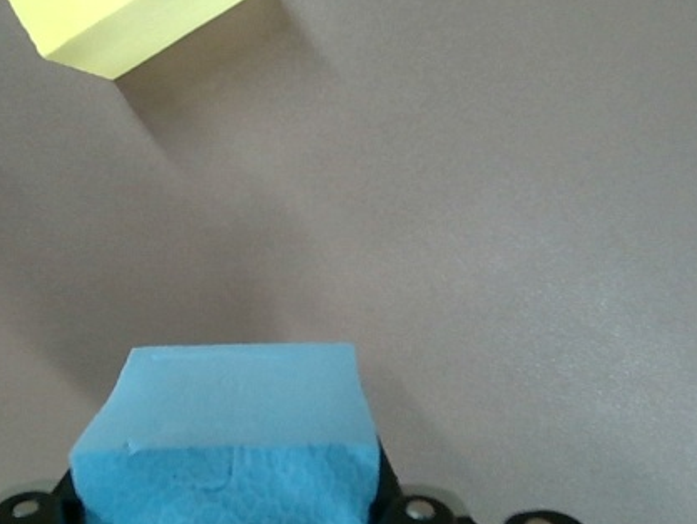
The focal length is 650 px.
Out of the light blue block seen at (226,491) and the spot at pixel (607,395), closest to the camera is the light blue block seen at (226,491).
Between the spot at pixel (401,57) and the spot at pixel (66,61), the one that lies farther from the camera is the spot at pixel (401,57).
The scene depth at the spot at pixel (375,437) is 12.3 cm.
The z-distance from the camera to the spot at pixel (109,287) is 22.1 cm.
The Euclidean distance from the light blue block seen at (226,491) to the spot at pixel (401,57) measures 14.9 cm.
